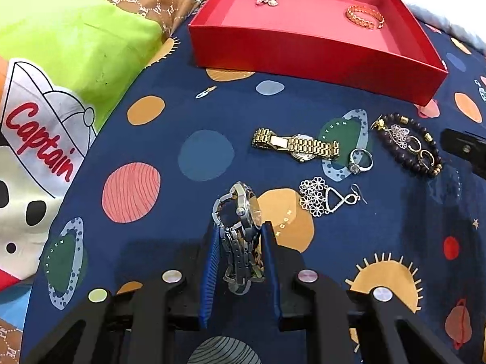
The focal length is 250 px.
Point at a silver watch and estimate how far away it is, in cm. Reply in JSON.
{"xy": [239, 221], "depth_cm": 11.8}
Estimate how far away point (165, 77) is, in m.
0.23
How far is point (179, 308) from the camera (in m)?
0.07
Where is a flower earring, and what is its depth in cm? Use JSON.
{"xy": [322, 199], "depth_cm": 16.2}
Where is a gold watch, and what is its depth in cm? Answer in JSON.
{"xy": [296, 142], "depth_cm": 17.8}
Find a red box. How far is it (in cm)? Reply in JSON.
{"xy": [314, 62], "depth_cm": 19.4}
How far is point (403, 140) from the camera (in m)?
0.18
